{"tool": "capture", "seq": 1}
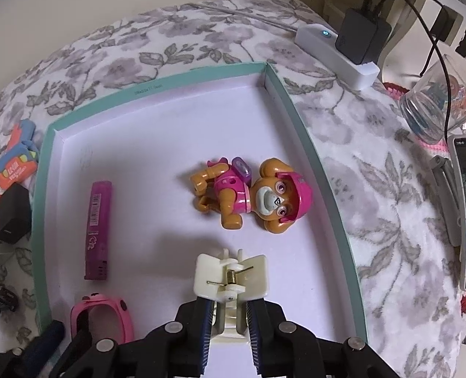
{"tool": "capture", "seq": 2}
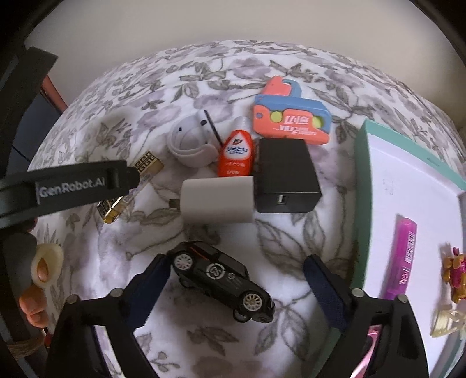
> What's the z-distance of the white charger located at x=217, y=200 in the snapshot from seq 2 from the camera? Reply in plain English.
The depth is 0.10m.
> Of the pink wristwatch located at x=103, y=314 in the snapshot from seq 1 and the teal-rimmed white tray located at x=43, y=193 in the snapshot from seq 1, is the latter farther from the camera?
Yes
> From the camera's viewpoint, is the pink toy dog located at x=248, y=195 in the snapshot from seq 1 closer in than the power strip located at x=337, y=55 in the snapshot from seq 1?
Yes
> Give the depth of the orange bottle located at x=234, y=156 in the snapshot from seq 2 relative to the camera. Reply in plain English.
Close to 0.13m.
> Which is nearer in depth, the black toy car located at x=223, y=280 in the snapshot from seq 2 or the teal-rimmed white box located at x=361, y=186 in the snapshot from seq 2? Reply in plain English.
That's the black toy car.
